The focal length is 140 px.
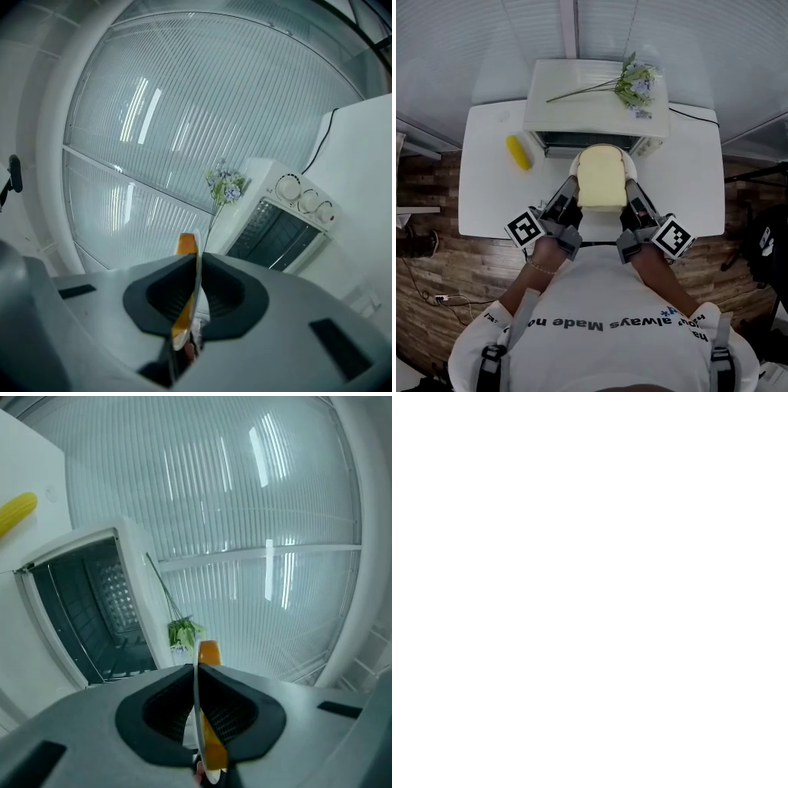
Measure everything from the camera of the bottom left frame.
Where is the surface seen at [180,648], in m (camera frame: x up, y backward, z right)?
(-0.168, -0.391, -0.044)

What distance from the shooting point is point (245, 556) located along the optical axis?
55.1cm

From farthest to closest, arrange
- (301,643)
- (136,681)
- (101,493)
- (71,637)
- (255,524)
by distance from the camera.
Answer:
(301,643), (255,524), (101,493), (71,637), (136,681)

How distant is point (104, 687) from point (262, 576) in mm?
664

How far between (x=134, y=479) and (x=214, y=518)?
33.4cm

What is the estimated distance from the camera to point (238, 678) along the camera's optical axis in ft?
0.246

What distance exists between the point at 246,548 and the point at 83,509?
0.668m

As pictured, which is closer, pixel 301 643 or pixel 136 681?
pixel 136 681

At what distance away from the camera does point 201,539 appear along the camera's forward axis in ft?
1.663

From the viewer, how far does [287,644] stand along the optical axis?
823 mm

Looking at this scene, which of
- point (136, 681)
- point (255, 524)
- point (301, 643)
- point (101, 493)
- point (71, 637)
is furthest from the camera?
point (301, 643)

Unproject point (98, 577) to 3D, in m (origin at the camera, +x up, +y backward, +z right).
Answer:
(0.054, -0.435, -0.357)

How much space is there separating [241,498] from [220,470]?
13.5cm

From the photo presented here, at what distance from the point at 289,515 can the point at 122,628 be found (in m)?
0.895

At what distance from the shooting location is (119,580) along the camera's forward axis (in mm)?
462

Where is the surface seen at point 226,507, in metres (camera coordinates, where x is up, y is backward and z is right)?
(0.325, -0.481, 0.119)

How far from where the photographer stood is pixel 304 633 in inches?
32.26

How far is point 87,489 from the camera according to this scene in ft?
1.201

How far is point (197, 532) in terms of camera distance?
495 mm

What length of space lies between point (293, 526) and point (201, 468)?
0.482m

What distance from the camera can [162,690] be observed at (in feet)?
0.208

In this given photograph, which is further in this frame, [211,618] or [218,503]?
[211,618]

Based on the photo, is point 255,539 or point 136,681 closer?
point 136,681
